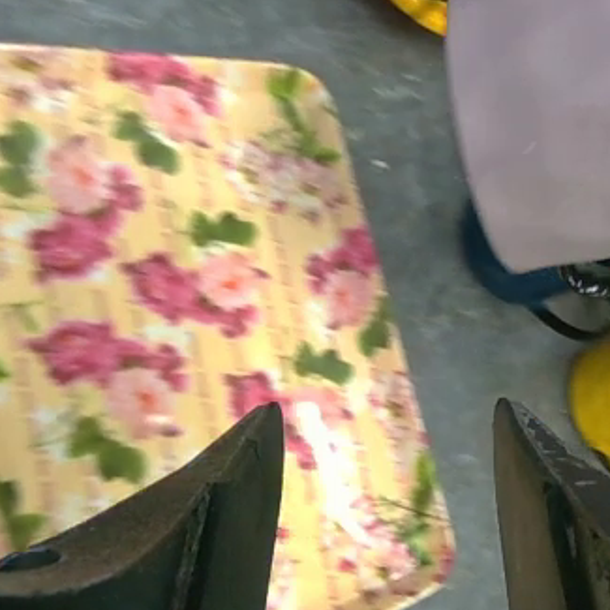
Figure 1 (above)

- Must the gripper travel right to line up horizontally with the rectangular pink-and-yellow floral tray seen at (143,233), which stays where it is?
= No
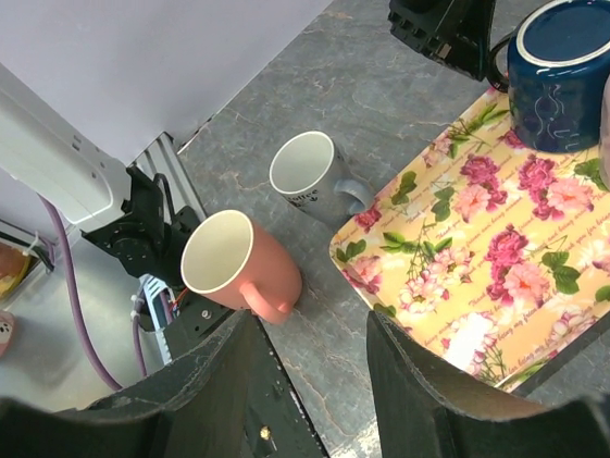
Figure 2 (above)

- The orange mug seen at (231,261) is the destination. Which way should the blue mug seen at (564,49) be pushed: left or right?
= left
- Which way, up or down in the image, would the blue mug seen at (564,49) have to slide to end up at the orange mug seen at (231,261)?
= down
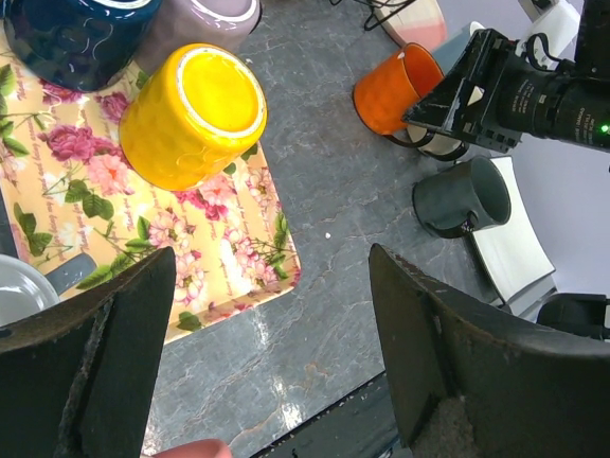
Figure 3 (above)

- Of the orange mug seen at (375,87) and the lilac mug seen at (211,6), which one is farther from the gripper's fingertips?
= orange mug
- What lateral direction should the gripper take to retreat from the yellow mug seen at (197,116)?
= right
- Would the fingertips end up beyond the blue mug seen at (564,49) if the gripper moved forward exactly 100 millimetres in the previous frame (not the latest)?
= No
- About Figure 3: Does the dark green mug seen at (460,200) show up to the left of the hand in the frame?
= No
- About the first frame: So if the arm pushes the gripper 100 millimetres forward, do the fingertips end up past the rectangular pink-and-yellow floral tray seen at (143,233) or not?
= No
